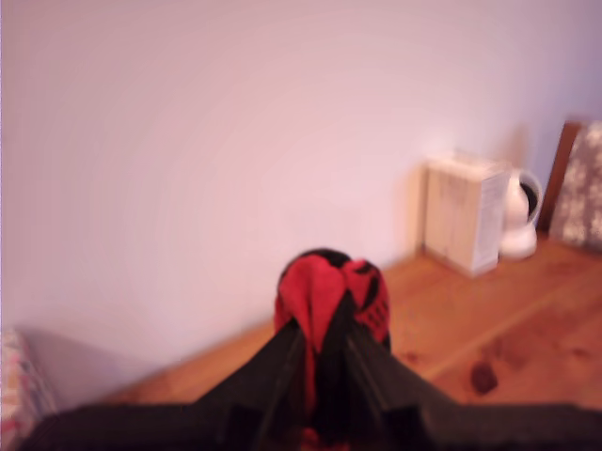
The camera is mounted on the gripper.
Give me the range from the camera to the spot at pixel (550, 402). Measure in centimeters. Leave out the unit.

40.9

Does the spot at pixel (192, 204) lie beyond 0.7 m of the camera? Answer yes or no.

no

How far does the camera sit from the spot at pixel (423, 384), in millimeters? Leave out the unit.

84

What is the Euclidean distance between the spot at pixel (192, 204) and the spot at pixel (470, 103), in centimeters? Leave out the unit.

39.9

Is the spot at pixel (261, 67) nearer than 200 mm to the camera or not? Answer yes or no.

no

